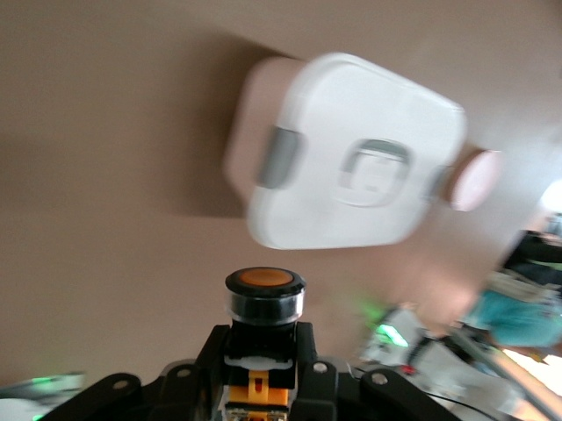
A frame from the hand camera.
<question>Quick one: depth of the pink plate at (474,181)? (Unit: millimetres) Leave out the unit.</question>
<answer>936</answer>
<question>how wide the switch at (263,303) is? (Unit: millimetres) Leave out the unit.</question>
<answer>32</answer>
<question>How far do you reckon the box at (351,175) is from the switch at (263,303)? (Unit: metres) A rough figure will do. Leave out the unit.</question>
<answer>0.32</answer>
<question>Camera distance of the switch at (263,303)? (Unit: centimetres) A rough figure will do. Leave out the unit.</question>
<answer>13</answer>
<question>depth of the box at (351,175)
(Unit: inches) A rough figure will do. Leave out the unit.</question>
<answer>17</answer>
